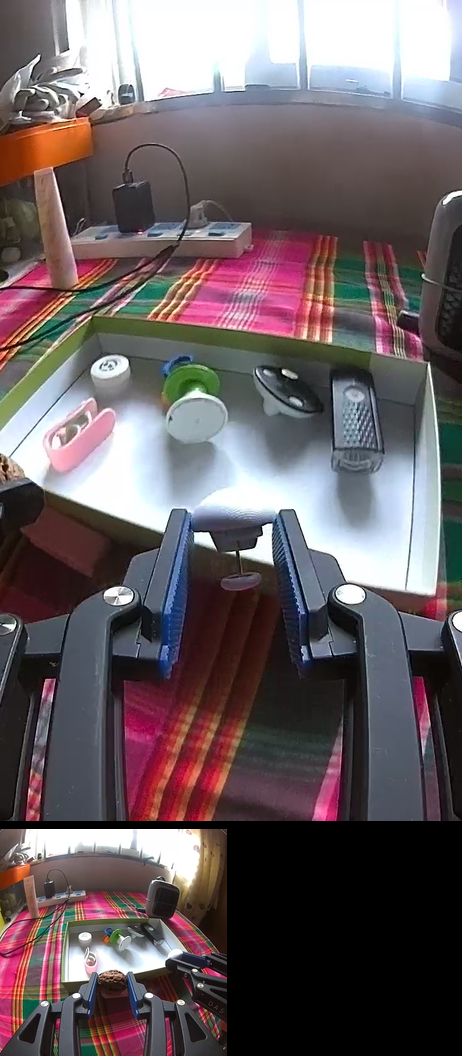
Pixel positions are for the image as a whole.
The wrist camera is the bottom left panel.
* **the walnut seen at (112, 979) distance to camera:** 3.8 inches
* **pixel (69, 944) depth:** 8.5 inches
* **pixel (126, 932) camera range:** 10.5 inches
